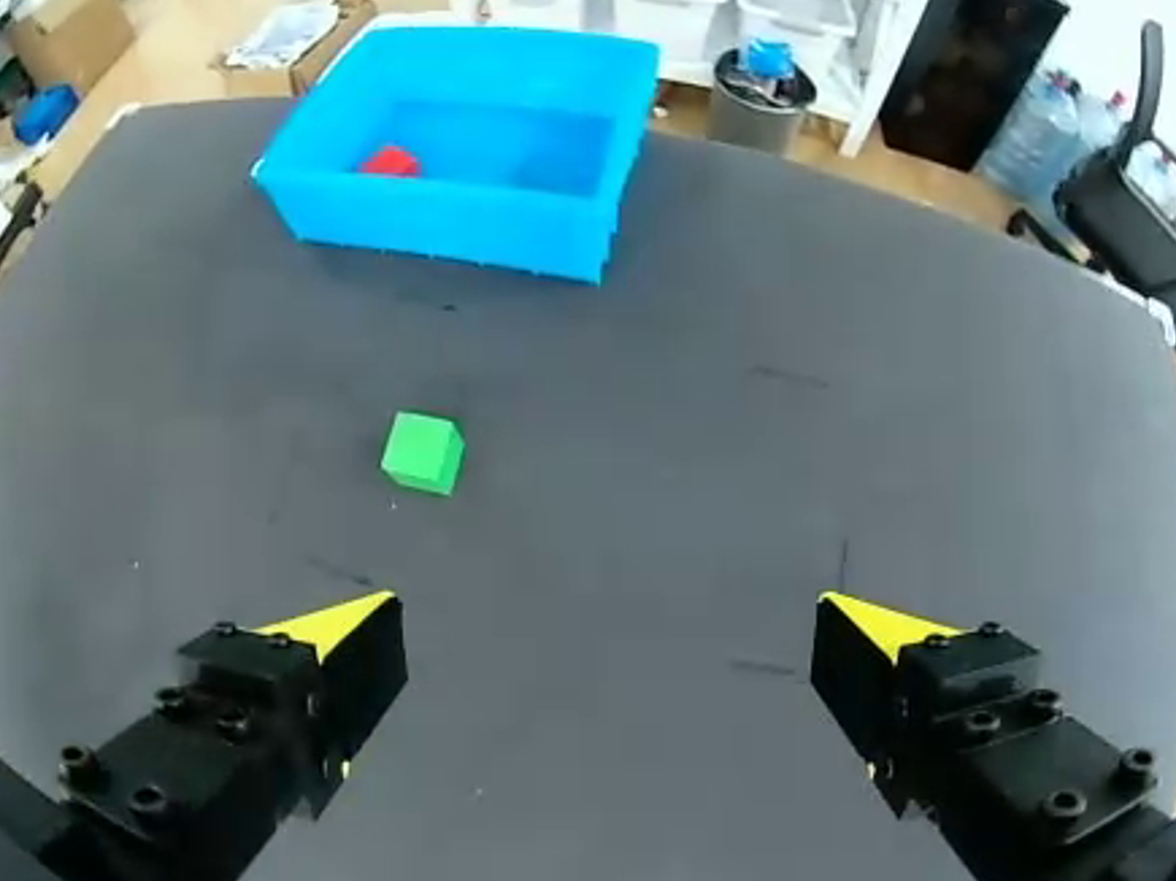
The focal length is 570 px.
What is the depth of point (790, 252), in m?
0.35
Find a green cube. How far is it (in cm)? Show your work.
Pixel: (423, 460)
Edges: (414, 489), (432, 418)
Span in the image = √((432 - 414)² + (489 - 418)²) = 73 px
True span ≈ 3.5 cm
Depth = focal length · true span / span in the image = 570 · 3.5 / 73 = 27.3 cm
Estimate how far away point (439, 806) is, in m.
0.21
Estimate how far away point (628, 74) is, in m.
0.35
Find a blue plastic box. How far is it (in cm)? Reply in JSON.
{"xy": [523, 122], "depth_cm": 38.2}
